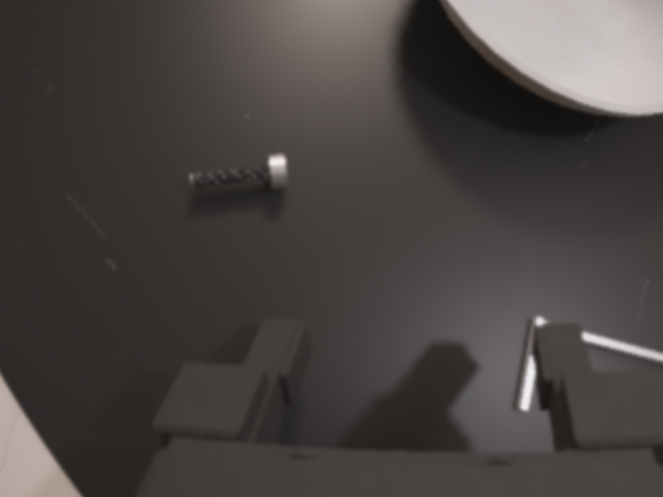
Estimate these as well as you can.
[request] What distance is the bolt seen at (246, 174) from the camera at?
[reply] 16.0 cm.
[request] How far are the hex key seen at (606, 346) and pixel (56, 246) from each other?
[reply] 16.8 cm.
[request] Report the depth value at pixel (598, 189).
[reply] 18.0 cm.
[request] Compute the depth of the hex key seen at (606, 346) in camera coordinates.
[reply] 16.3 cm.
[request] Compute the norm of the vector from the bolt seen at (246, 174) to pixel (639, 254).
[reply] 13.0 cm.
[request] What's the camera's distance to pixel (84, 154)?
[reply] 16.3 cm.
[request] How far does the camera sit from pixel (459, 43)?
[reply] 18.8 cm.
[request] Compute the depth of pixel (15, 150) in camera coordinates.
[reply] 16.1 cm.
